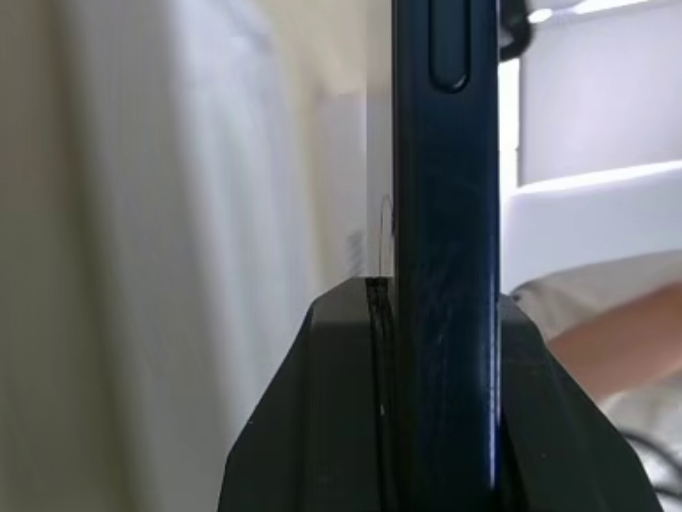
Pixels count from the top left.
Subtracting the depth of the spot at (445,473) from that of the spot at (284,121) gives 26.0 centimeters.
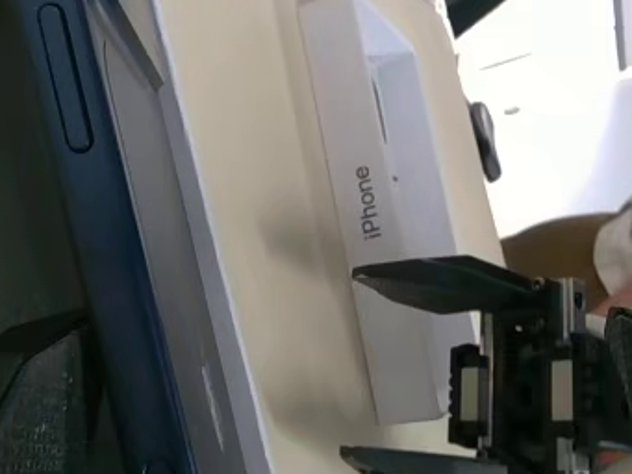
Subtracting the depth of the spot at (258,460) from that of the spot at (265,306) gives 5.3 centimeters.
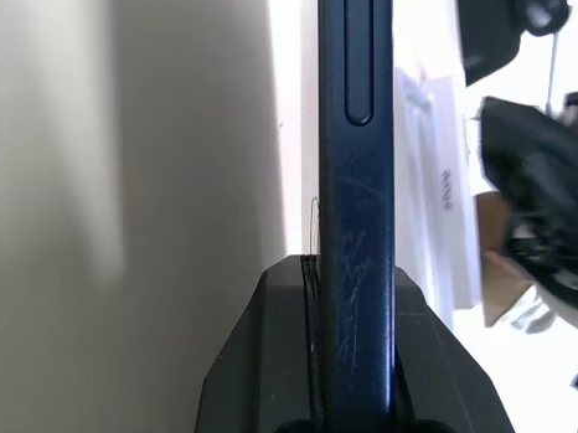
Subtracting the depth of the spot at (241,113) from that of the spot at (547,226) gives 5.0 centimeters.
